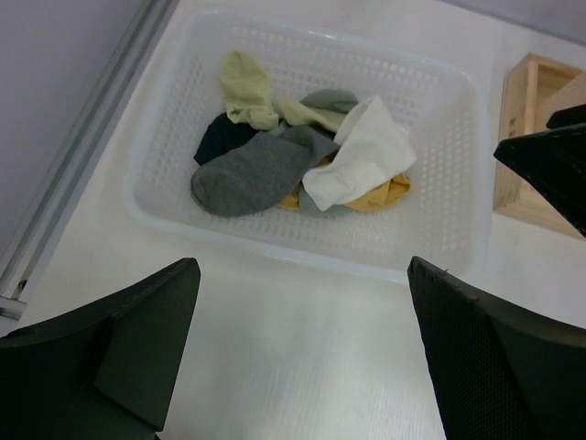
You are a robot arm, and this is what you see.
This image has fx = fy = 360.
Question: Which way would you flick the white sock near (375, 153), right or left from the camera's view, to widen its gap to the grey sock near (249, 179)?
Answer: Right.

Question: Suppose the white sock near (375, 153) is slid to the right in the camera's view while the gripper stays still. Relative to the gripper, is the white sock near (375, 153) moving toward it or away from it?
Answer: Away from it.

